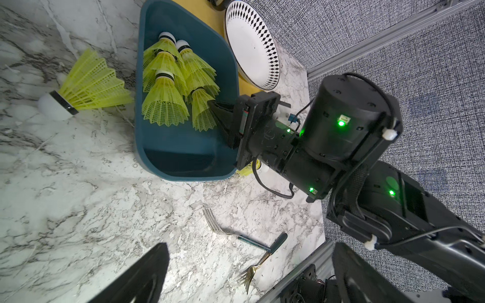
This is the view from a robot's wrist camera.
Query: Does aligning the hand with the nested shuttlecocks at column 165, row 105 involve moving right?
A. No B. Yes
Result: A. No
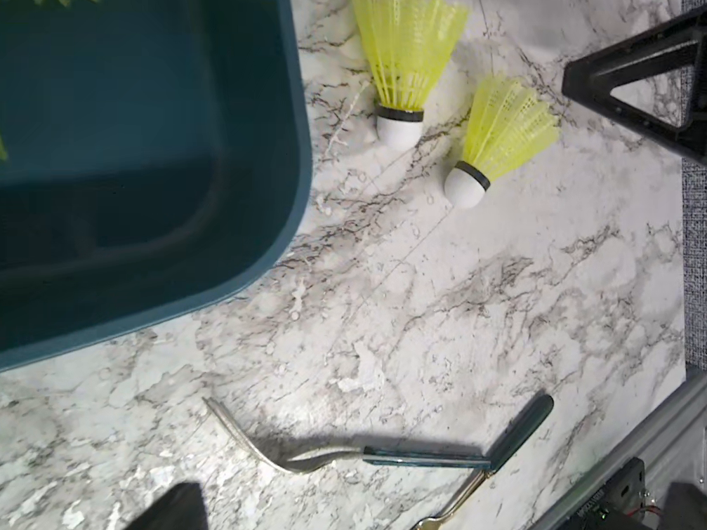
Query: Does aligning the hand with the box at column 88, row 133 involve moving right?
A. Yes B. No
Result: B. No
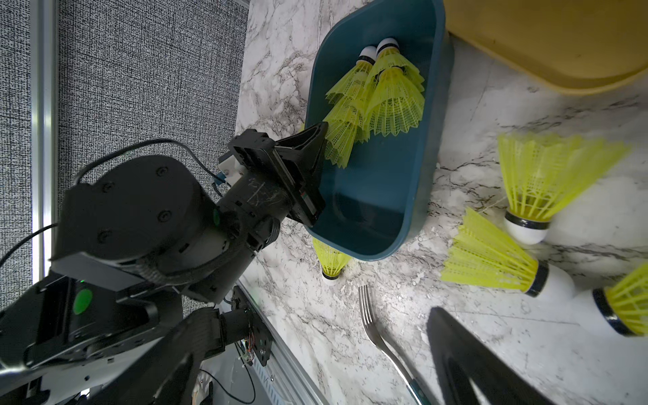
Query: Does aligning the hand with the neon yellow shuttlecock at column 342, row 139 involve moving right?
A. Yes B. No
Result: A. Yes
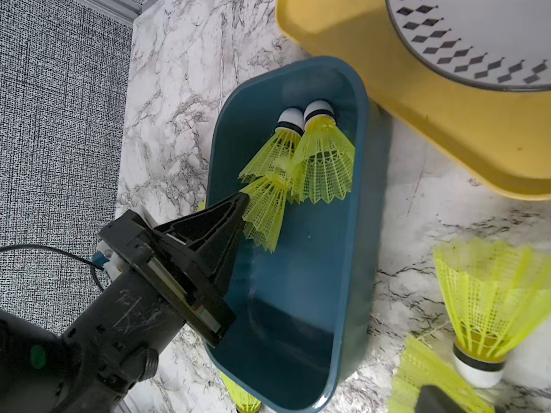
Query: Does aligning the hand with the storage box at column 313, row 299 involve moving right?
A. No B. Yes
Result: B. Yes
